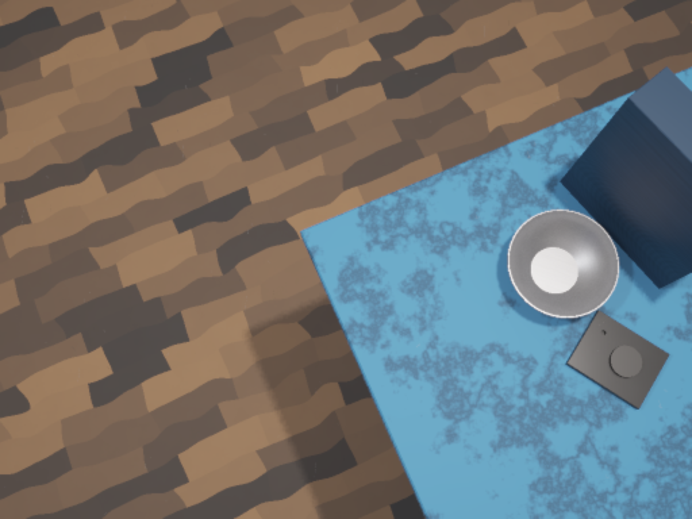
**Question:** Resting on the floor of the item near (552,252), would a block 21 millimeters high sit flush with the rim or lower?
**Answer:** Yes

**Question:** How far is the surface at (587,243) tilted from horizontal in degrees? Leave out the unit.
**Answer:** 40

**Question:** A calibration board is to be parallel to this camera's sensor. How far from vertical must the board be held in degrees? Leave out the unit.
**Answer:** 76

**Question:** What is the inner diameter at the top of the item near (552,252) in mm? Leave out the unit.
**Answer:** 126

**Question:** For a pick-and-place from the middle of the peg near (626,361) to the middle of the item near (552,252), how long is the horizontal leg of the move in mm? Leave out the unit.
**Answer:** 133

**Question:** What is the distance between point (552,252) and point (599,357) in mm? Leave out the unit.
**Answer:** 136

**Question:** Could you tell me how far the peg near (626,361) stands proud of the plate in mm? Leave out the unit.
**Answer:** 6

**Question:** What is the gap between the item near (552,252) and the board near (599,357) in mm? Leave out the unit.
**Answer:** 18

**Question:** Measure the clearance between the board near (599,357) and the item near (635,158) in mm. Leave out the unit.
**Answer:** 65

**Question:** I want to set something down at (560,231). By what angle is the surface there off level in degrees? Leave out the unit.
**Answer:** 37

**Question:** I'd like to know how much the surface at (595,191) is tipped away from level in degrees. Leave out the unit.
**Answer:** 90

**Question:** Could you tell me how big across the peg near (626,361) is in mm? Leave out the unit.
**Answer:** 37

